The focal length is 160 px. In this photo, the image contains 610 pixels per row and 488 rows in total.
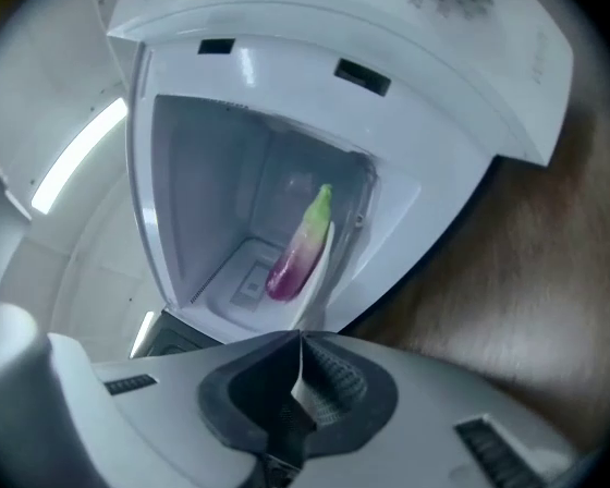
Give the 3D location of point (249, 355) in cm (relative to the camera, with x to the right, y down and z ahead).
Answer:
(-2.6, 5.3, 6.7)

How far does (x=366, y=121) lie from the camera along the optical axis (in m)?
0.07

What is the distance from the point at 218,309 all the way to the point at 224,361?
213 mm

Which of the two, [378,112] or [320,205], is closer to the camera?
[378,112]

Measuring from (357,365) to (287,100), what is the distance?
0.449ft

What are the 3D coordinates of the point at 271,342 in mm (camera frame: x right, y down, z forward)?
(-19, 56, 83)

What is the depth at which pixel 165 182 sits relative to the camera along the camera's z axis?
114 millimetres

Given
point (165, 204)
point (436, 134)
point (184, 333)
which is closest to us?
point (436, 134)

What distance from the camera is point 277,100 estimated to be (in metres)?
0.07

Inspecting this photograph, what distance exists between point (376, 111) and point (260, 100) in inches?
2.54

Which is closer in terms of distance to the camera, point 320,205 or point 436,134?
point 436,134

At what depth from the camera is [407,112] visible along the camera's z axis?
5.5 cm

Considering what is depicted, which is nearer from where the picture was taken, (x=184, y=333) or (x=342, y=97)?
(x=342, y=97)

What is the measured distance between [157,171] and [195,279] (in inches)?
6.99

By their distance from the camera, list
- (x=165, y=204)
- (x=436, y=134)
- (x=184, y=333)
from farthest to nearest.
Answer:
(x=184, y=333)
(x=165, y=204)
(x=436, y=134)

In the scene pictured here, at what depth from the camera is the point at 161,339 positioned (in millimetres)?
175

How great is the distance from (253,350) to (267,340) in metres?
0.01

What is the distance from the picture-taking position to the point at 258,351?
0.07 metres

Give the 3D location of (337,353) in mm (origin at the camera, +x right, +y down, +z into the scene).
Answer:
(17, 56, 75)

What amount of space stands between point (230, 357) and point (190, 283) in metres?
0.21

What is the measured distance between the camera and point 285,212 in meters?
0.35

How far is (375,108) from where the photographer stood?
6.0 centimetres

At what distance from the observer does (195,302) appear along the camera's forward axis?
0.23m
